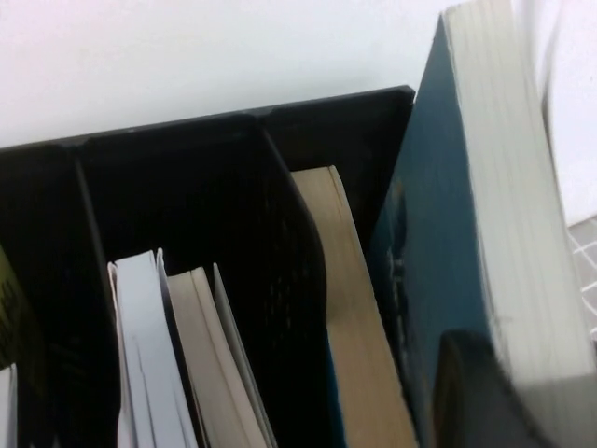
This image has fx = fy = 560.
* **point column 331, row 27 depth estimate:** 33.8 cm
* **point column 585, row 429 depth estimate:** 9.8 cm
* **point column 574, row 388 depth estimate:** 10.0 cm
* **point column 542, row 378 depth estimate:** 9.9 cm
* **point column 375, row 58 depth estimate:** 36.2 cm
